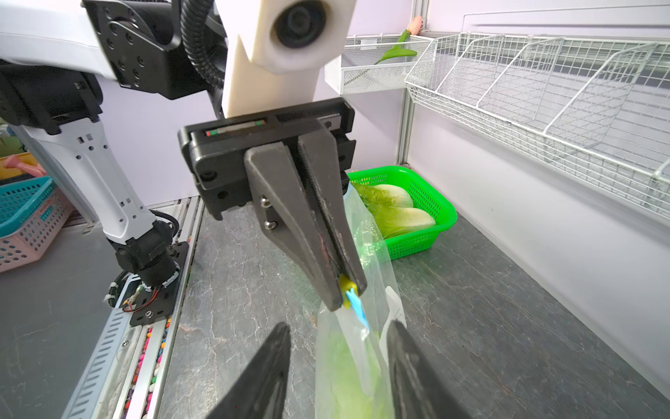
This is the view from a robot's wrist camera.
How much more remote from the camera is the surface at (372, 32) than the surface at (430, 252)? Round it.
Answer: 12 cm behind.
Report the depth value at the surface at (249, 151). Round it.
Answer: Close to 11 cm.
What's the distance between the surface at (234, 138) and the surface at (430, 252)? Round it.
Answer: ~53 cm
How far is the surface at (559, 254) from where the picture was taken? Round it.
Answer: Close to 47 cm.
Tell me if the surface at (159, 380) is beyond 20 cm from the camera.
Answer: Yes.
The surface at (392, 70) and the surface at (234, 138): which of them is farther from the lens?
Answer: The surface at (392, 70) is further.
